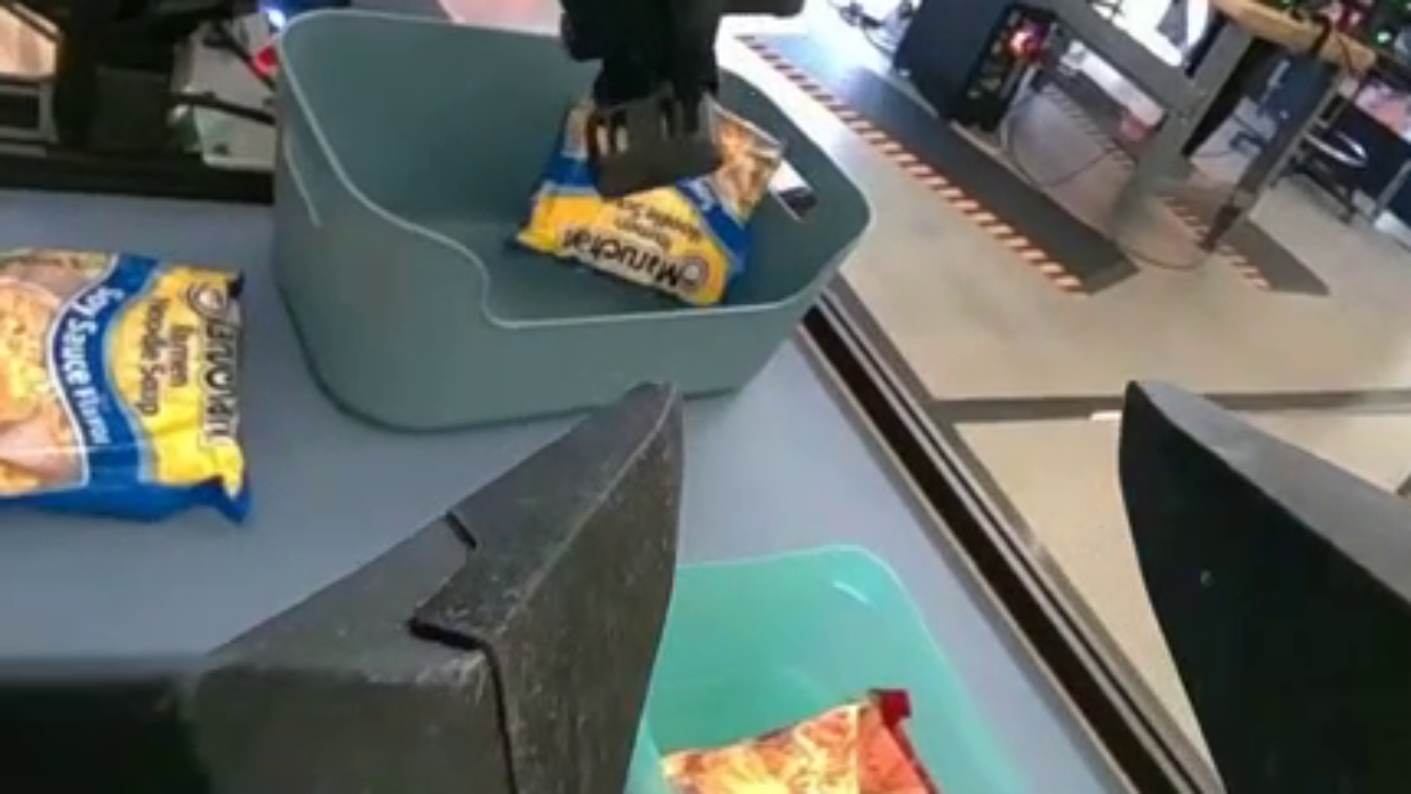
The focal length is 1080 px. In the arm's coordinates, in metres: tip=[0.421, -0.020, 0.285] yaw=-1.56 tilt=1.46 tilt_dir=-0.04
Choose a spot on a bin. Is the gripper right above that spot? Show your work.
Bin: at (493, 329)
Going straight down, the gripper lands: below the image
Offset right in the image ~ -0.076 m
Offset up in the image ~ 0.287 m
Image right, in the arm's axes = (cos(yaw), sin(yaw)) = (cos(-1.56), sin(-1.56)) = (0.011, -1.000)
Image up, in the arm's axes = (-sin(yaw), cos(yaw)) = (1.000, 0.011)
Move = offset right * image right + offset up * image up = -0.076 * (0.011, -1.000) + 0.287 * (1.000, 0.011) = (0.286, 0.079) m
New position = tip + move = (0.421, -0.020) + (0.286, 0.079) = (0.707, 0.059) m
Distance to move = sqrt(0.286**2 + 0.079**2) = 0.297 m
Lined up (within 0.02 m)? 0.297 >= 0.02, so no
